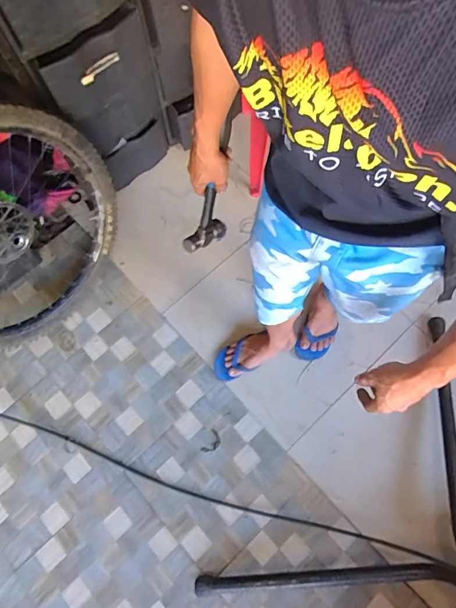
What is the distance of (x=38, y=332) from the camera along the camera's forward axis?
1.280 m

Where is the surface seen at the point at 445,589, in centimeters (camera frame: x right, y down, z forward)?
(58.8, 77.0, 109.7)

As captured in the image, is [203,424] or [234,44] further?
[203,424]

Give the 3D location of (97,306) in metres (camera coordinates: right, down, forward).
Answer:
(-0.440, 0.009, 1.370)

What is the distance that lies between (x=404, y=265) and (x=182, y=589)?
1063 millimetres

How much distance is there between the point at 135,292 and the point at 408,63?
126.4cm

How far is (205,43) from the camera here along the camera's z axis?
0.500 meters

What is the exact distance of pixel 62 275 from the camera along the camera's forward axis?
143.5 cm

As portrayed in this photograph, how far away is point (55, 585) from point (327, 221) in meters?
1.232

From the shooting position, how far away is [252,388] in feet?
4.241

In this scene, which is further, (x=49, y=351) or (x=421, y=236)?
(x=49, y=351)

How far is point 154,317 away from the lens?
137.8 cm

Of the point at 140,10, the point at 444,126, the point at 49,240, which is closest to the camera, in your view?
the point at 444,126

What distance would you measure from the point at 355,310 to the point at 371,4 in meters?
0.638

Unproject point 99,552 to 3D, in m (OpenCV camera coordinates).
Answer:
(-0.365, 0.707, 1.156)

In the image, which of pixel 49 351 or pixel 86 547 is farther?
pixel 49 351

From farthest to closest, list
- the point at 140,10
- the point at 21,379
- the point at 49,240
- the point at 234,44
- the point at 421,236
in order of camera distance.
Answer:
1. the point at 49,240
2. the point at 21,379
3. the point at 140,10
4. the point at 421,236
5. the point at 234,44

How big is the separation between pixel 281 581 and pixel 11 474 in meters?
0.848

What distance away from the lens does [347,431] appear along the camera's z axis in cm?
124.5

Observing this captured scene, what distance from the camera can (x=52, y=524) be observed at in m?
1.185

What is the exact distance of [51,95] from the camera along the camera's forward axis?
1037mm

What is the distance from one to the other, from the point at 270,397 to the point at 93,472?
58.3cm

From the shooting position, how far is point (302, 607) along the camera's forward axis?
1.085 metres
